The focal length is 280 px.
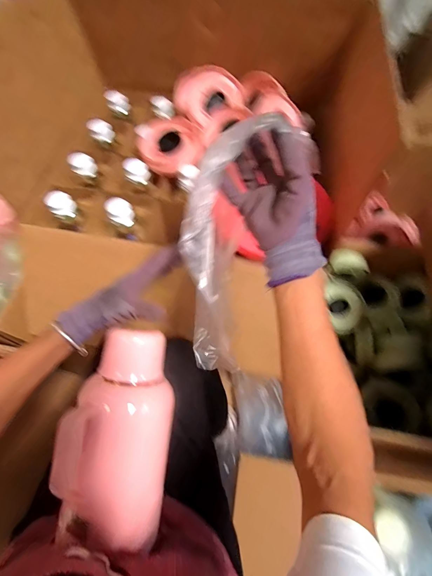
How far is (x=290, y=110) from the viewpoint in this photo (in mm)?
617

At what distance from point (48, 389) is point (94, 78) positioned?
73.1 cm

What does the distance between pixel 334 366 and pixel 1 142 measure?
0.605m

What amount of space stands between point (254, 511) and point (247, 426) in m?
0.168

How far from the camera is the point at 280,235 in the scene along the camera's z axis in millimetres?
293

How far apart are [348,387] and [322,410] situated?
0.106 feet

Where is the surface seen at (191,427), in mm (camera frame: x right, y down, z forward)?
(-45, 255, 510)

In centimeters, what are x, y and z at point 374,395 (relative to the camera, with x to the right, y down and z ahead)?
(39.4, 26.6, 69.3)

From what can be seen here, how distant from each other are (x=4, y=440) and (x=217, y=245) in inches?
20.98

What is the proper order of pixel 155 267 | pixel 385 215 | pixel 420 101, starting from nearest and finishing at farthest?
pixel 155 267 < pixel 385 215 < pixel 420 101

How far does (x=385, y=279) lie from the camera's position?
82.3 cm

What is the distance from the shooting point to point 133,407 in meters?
0.365

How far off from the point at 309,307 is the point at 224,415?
50.3 centimetres

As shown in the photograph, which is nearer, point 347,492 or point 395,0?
point 347,492

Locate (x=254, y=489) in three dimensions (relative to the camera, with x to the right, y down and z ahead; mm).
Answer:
(85, 442, 612)

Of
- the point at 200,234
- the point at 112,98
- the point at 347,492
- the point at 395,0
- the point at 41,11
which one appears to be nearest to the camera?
the point at 347,492

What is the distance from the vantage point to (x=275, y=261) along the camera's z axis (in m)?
0.298

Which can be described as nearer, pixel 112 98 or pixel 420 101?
pixel 112 98

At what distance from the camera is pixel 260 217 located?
12.23 inches

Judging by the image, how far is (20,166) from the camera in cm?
52.5

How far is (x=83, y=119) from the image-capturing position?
0.682 metres

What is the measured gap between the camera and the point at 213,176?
305 millimetres

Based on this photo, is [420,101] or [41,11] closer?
[41,11]
